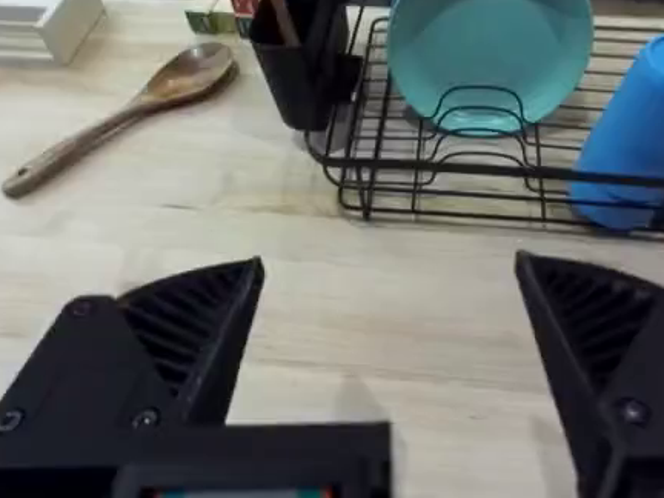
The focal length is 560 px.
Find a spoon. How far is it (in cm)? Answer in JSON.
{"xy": [202, 68], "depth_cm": 60.3}
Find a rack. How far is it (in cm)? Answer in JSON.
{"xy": [369, 142], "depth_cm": 54.8}
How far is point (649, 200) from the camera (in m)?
0.43
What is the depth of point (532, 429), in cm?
38.9
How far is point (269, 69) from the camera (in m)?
0.46
